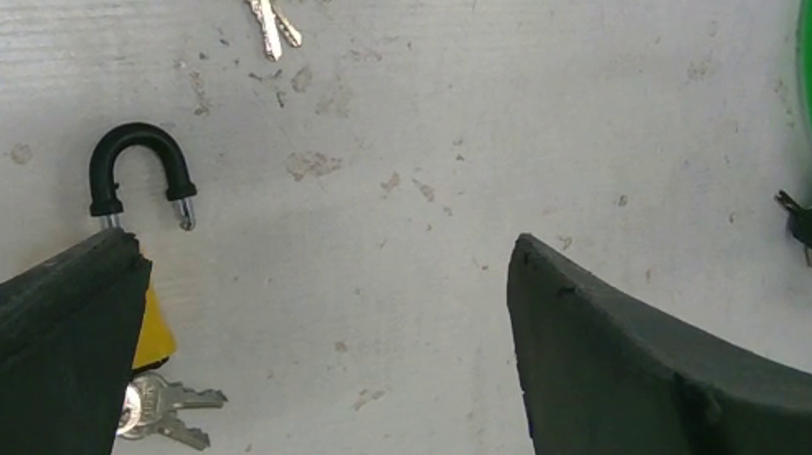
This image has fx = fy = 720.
Would the gripper's fingertips stop short of the black shackle near x=136, y=134 on a forward move of 0.17 m? Yes or no? Answer: no
Is my hand over to the right of the black shackle near x=136, y=134? Yes or no? Answer: yes
